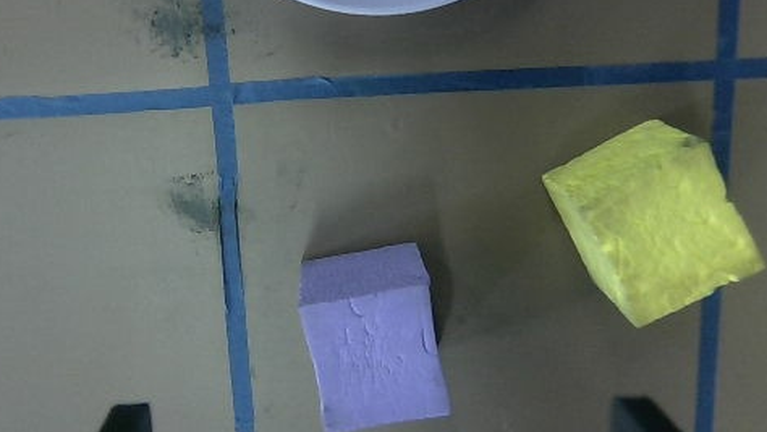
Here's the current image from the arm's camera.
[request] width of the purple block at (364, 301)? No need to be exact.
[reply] 5 centimetres
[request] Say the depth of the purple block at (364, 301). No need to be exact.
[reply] 32 centimetres
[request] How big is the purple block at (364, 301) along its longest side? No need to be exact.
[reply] 8 centimetres
